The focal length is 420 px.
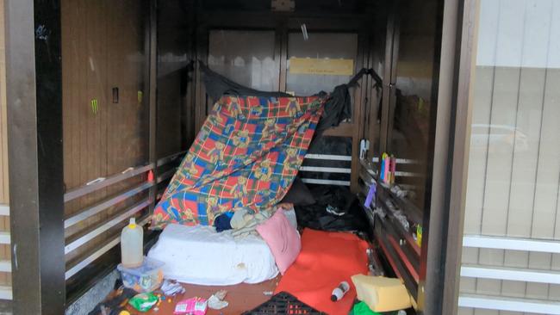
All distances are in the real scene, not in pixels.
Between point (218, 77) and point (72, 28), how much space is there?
2.03 m

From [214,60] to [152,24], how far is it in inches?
50.8

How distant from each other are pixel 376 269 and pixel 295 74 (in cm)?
221

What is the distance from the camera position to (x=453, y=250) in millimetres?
1727

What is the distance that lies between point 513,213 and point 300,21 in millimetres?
3069

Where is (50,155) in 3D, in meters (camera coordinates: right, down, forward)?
(-0.96, -0.01, 1.75)

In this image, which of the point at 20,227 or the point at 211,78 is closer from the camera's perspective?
the point at 20,227

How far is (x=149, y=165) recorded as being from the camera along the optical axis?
3270 millimetres

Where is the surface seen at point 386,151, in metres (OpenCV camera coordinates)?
(0.78, -0.04, 3.05)

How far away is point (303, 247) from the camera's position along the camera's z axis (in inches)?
134

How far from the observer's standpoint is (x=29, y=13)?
1.62m

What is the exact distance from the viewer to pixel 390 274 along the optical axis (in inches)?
108

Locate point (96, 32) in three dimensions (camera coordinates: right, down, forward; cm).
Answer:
(-105, -72, 239)

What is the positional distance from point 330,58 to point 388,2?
1.19 metres

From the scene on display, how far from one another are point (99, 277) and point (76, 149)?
33.0 inches

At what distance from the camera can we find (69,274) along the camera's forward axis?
220cm

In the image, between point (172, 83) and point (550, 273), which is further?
point (172, 83)

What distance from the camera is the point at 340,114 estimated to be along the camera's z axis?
405cm

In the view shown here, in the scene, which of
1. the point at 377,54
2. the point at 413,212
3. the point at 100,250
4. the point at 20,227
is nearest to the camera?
the point at 20,227

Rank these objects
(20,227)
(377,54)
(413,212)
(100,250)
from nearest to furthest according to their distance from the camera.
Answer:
1. (20,227)
2. (413,212)
3. (100,250)
4. (377,54)

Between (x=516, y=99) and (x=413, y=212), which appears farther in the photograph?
(x=413, y=212)

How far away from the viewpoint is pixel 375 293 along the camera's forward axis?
7.11ft

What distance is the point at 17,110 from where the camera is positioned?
1.64 metres
